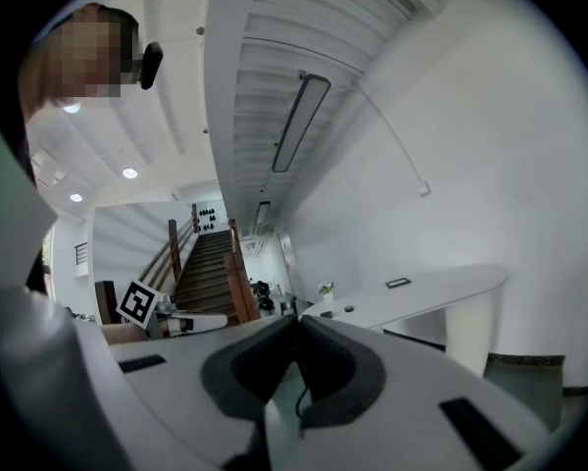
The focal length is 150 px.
depth of point (351, 180): 4.9 feet
point (370, 175) camera range: 4.1 feet
point (311, 129) z distance from camera: 5.5 feet
